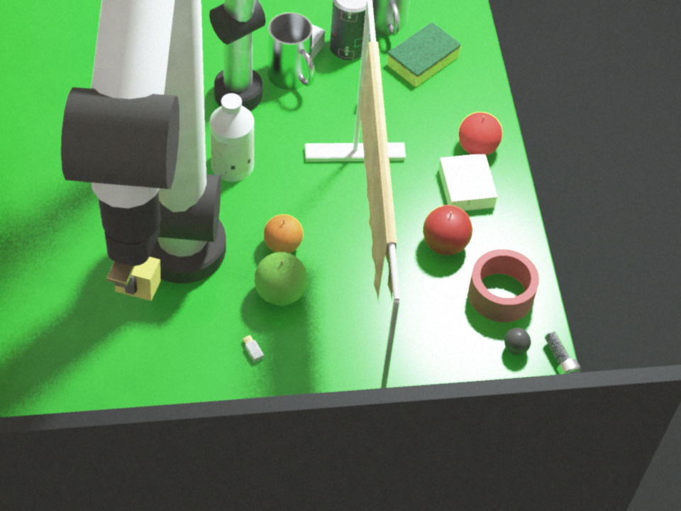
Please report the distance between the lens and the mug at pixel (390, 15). about 2.42 m
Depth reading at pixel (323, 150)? about 2.28 m
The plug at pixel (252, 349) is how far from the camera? about 2.06 m
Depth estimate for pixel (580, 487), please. about 1.86 m
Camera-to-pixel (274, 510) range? about 1.80 m
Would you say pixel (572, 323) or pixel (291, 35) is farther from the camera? pixel (572, 323)
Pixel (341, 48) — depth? about 2.39 m
